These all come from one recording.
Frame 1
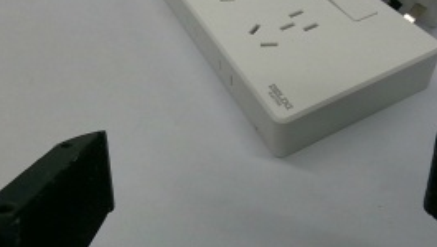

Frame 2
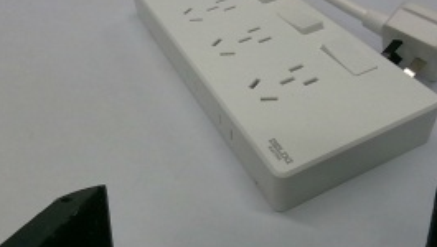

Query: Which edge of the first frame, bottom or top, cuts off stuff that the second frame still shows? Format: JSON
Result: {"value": "top"}
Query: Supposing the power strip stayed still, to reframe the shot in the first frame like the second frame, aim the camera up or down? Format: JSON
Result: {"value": "up"}
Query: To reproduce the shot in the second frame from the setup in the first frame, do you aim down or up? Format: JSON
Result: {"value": "up"}
